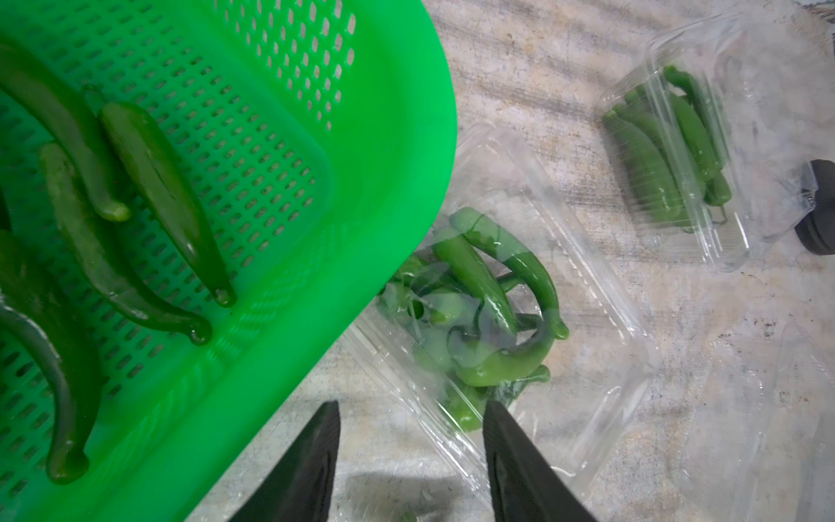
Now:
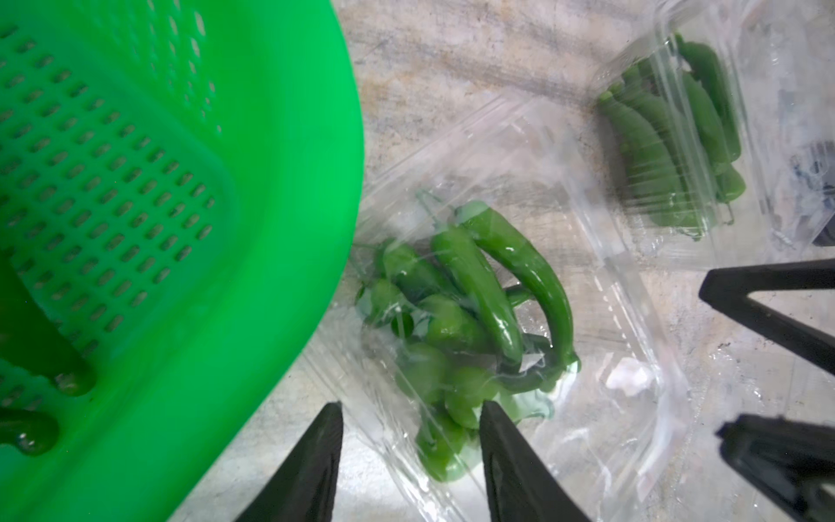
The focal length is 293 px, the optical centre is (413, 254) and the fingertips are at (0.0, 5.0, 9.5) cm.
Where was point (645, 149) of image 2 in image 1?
[643, 157]
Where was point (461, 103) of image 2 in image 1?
[493, 116]
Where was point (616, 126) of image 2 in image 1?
[619, 138]
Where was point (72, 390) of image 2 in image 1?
[225, 302]
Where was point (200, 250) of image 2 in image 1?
[304, 214]
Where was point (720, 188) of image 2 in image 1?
[711, 192]
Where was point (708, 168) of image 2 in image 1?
[696, 173]
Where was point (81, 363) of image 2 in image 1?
[229, 286]
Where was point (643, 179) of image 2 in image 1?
[642, 181]
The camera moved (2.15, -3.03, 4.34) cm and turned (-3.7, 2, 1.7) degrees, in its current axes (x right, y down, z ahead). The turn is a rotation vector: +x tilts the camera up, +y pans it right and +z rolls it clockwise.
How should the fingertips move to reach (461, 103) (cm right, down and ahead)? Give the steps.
In image 1: (493, 116)
Lens distortion: small
Without the rotation = (493, 116) rotated by (3.7, -2, -1.7) degrees = (480, 91)
Shift in x = 480 - 461 = 19 px
Pixels from centre = 480 - 413 = 67 px
Depth = (focal length · move right - pixels from centre · move ahead) / shift = (293 · 2.15 - 67 · 4.34) / 19 = (629.95 - 290.78) / 19 = 339.17 / 19 = 17.9 cm
Right of the camera ≈ 2.9 cm
Down from the camera ≈ -8.6 cm
Offset = (right, down, depth) - fingertips = (2.9, -8.6, 17.9) - (0.0, 5.0, 9.5) = (2.9, -13.6, 8.4) cm
Between the fingers? no
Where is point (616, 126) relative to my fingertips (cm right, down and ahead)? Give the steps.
In image 1: (619, 138)
Lens distortion: small, but non-square pixels can throw off triangulation
Depth ≈ 21.5 cm
Right of the camera ≈ 15.0 cm
Down from the camera ≈ -8.8 cm
Offset = (right, down, depth) - fingertips = (15.0, -8.8, 21.5) - (0.0, 5.0, 9.5) = (15.0, -13.8, 12.0) cm
Between the fingers? no
